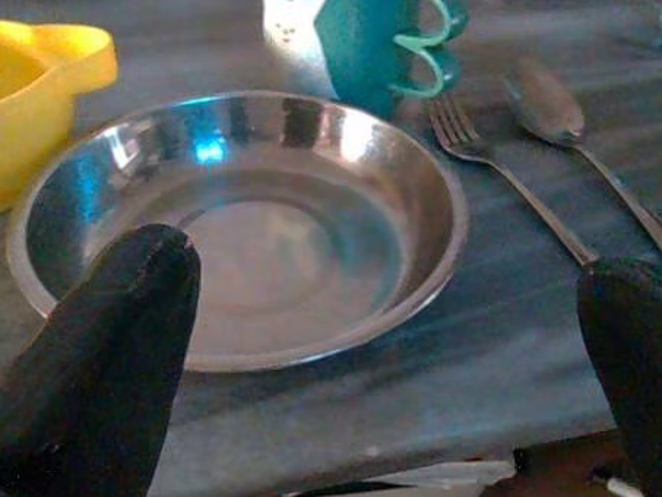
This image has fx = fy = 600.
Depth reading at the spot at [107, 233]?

roughly 0.229 m

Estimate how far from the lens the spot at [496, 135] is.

roughly 0.308 m

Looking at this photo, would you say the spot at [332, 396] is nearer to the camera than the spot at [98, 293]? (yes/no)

no

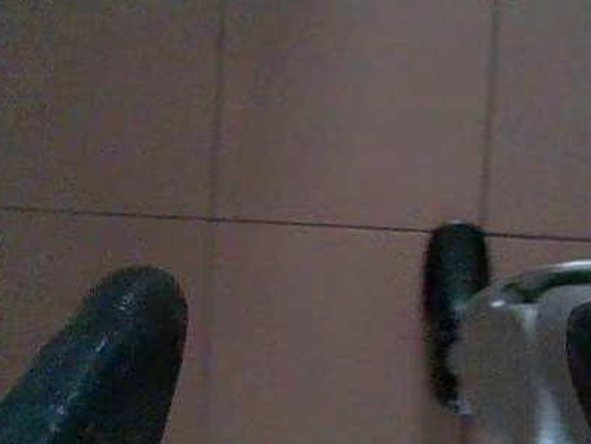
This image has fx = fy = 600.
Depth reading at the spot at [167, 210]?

roughly 0.661 m

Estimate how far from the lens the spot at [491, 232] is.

roughly 0.613 m

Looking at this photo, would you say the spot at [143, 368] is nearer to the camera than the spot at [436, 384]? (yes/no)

yes

